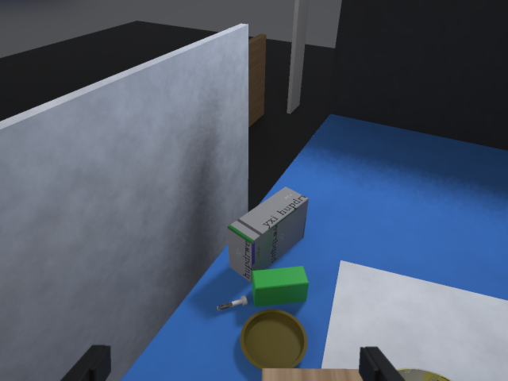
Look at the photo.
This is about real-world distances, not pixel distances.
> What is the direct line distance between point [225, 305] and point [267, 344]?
6.6 cm.
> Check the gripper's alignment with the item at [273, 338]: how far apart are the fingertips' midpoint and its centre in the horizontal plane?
14.5 cm.
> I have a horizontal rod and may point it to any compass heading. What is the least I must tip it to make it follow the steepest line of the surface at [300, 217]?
90°.
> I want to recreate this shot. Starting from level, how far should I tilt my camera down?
37°.
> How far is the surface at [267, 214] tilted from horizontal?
0°.
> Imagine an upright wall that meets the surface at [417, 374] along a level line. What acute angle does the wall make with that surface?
23°.
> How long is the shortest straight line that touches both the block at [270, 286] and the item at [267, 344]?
1.2 cm.
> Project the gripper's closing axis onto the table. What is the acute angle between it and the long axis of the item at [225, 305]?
19°.
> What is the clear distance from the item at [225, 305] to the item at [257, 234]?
2.5 cm.
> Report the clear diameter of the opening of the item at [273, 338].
6.5 cm.
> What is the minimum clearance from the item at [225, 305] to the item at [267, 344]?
1.9 cm.
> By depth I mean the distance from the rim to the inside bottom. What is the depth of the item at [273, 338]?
0.8 cm.
